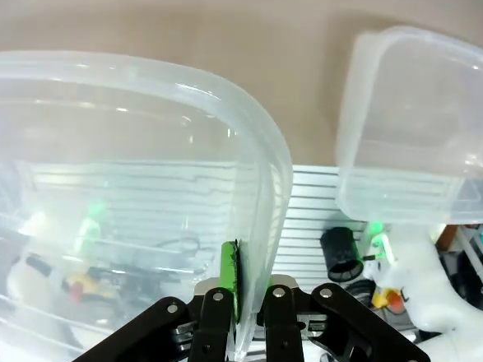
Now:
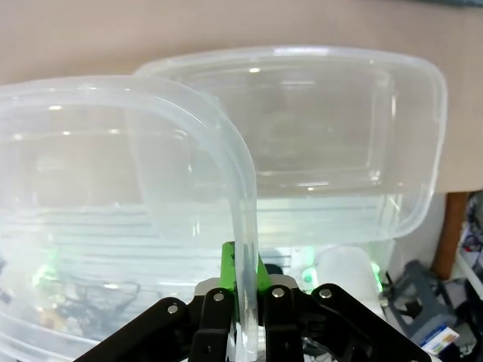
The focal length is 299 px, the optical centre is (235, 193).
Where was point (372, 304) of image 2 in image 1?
[442, 272]
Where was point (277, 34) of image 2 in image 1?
[457, 25]
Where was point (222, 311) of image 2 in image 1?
on the gripper
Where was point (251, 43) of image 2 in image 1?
[438, 25]
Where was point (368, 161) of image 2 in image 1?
[482, 150]
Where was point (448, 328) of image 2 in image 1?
hidden
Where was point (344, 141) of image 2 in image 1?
[474, 130]
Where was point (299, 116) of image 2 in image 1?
[452, 101]
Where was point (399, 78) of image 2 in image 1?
out of view
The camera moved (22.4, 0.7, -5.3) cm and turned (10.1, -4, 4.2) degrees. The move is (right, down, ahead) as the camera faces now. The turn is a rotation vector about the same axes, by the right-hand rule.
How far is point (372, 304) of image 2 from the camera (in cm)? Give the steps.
Match in image 1: (442, 272)
Lens distortion: too large to triangulate
Estimated depth ≈ 49.2 cm
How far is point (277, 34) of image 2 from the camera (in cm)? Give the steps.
Match in image 1: (457, 25)
Lens distortion: too large to triangulate
Estimated depth ≈ 31.4 cm
